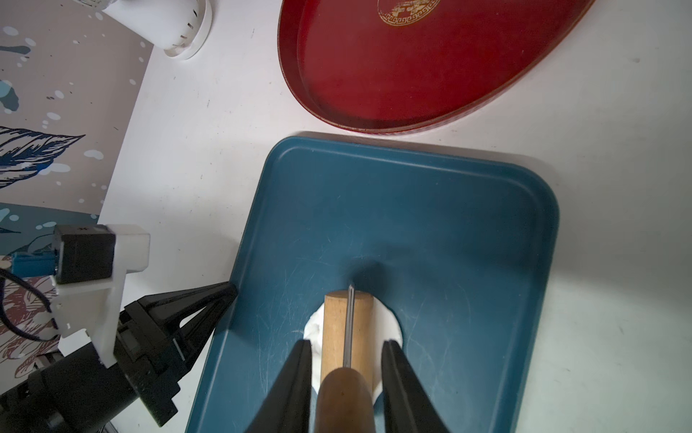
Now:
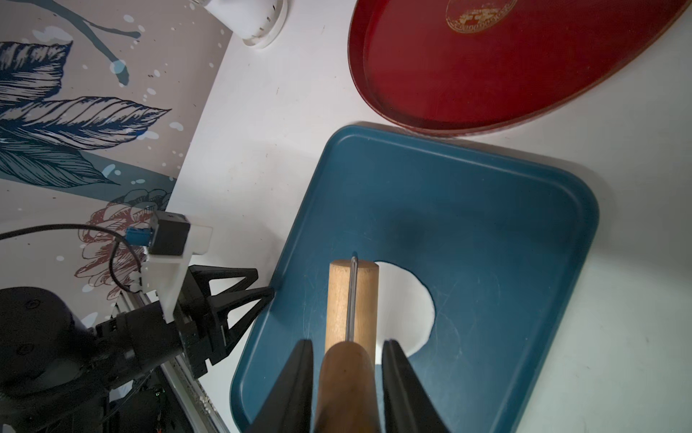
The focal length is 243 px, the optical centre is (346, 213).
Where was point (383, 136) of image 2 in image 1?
[327, 146]
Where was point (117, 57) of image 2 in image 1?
[0, 78]
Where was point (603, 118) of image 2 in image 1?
[547, 104]
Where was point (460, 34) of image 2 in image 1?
[394, 27]
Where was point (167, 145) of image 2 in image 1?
[83, 178]
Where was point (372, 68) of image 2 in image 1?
[307, 71]
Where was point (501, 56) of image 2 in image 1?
[439, 47]
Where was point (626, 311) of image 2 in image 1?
[600, 310]
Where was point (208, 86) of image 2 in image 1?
[132, 106]
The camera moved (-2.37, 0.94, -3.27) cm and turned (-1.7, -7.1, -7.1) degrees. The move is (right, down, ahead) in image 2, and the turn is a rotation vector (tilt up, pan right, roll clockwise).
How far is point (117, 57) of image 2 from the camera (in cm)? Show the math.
Match in image 1: (0, 78)
Lens distortion: small, but non-square pixels can throw off triangulation
Depth by eye ≈ 47.0 cm
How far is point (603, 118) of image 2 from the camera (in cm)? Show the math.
Match in image 1: (547, 104)
Lens distortion: small, but non-square pixels can throw off triangulation
Depth by eye ≈ 19.0 cm
